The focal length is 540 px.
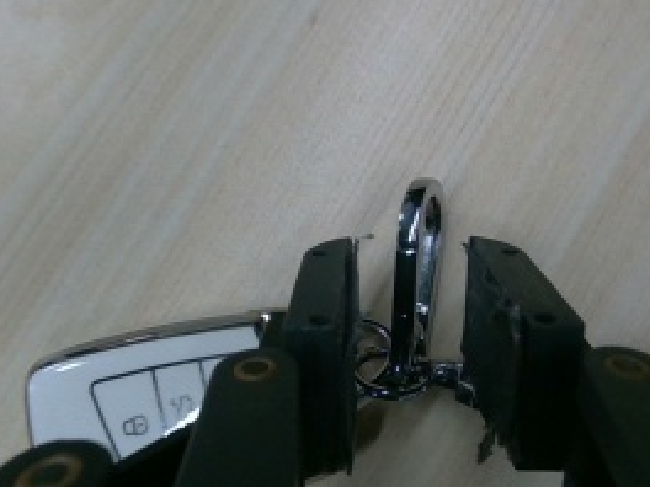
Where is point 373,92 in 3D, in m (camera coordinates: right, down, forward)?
(0.012, -0.036, 0.126)

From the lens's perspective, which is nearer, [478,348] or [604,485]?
[604,485]

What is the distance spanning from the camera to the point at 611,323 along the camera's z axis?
0.112 metres

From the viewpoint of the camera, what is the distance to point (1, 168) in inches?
5.60

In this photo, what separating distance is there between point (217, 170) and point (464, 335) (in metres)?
0.069

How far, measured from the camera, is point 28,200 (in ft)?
0.459

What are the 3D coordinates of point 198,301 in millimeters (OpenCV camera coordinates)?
(-30, 14, 129)

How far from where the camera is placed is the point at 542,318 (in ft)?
0.234

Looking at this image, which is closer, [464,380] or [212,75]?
[464,380]

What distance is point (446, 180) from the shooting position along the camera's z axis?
12.1cm

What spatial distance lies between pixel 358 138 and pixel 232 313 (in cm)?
5.0

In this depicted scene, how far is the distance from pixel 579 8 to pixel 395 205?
0.063 meters

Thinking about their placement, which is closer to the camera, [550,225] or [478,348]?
[478,348]

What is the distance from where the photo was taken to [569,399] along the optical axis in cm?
7.0

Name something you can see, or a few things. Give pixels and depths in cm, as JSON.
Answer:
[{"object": "shiny chrome snap clip", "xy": [419, 269], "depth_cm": 9.6}]

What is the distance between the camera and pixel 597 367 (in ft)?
0.218

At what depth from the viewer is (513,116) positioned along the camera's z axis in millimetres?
120

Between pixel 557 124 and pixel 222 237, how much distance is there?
0.082 metres
